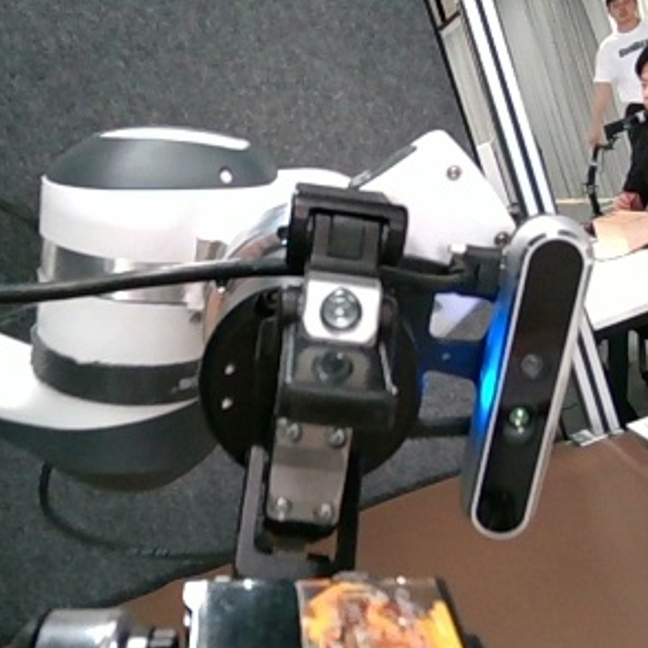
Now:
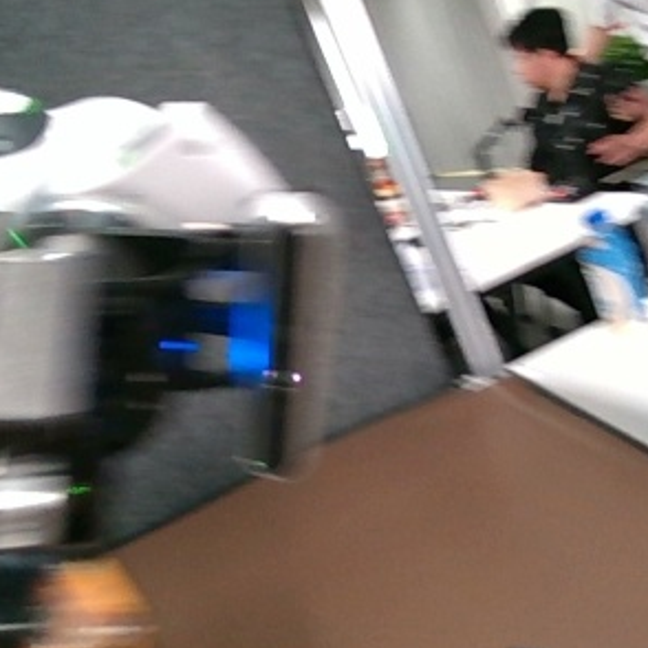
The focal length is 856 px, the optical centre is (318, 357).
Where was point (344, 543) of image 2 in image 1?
hidden
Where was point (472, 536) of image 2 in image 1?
[594, 615]
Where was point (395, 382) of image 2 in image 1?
hidden
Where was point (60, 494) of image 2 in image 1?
moved
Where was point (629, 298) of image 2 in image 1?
out of view
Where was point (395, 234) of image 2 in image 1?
hidden
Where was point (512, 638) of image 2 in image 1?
out of view
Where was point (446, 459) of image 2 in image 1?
[559, 521]
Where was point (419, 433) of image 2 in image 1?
hidden
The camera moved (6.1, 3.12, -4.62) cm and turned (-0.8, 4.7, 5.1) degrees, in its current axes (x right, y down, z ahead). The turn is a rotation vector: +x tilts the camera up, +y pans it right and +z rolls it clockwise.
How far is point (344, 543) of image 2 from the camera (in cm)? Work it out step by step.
In image 1: hidden, so can't triangulate
Depth by eye ≈ 104.4 cm
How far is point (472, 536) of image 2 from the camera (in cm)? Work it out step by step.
In image 1: (594, 615)
Lens distortion: small
Without the rotation = (594, 615) rotated by (0.8, -4.7, -5.1) degrees = (538, 574)
Disparity in x = 538 − 472 = 66 px
Pixels from centre = 538 − 318 = 220 px
Depth = (focal length × move right − pixels from centre × move ahead) ÷ disparity = (856 × 6.1 − 220 × (-4.62)) ÷ 66 = (5221.6 − (-1016.4)) ÷ 66 = 6238 ÷ 66 = 94.5 cm
